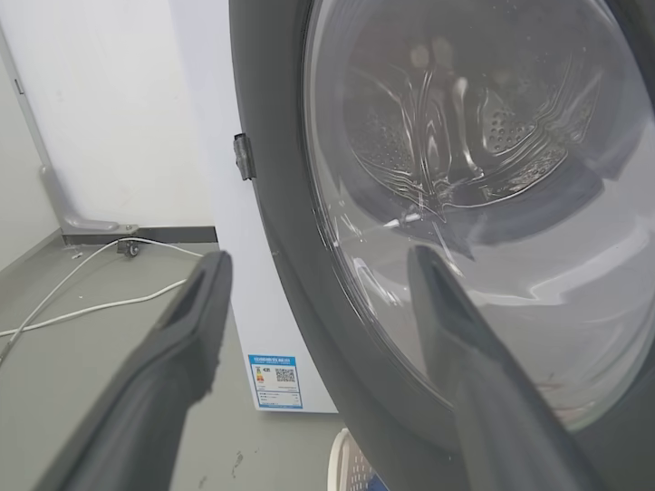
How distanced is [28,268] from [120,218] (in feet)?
0.843

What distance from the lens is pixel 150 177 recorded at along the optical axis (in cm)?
118.1

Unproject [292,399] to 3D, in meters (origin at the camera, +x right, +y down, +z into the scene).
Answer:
(-0.054, 0.233, 0.676)

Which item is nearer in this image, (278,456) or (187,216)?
(278,456)

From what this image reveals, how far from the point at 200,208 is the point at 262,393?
66.8 cm

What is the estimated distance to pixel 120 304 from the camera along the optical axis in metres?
1.044

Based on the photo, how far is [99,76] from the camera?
3.464ft

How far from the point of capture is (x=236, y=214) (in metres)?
0.520

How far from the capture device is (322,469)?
2.076 feet

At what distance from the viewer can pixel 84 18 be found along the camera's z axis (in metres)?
0.987

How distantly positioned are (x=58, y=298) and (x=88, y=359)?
0.286m

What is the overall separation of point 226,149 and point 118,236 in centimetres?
90.1

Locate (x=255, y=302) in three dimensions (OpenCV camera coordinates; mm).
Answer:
(-95, 74, 586)

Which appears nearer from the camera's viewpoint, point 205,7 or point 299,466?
point 205,7

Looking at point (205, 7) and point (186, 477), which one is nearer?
point (205, 7)

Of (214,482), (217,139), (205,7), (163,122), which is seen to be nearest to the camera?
(205,7)

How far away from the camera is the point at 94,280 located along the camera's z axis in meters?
1.139

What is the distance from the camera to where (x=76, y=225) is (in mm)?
1239

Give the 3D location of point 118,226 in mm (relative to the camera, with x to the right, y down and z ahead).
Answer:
(-583, -51, 1243)

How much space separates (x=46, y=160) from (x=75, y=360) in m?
0.595

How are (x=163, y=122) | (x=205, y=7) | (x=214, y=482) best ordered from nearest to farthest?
(x=205, y=7) → (x=214, y=482) → (x=163, y=122)

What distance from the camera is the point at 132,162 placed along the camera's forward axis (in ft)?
3.818

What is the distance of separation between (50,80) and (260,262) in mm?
903
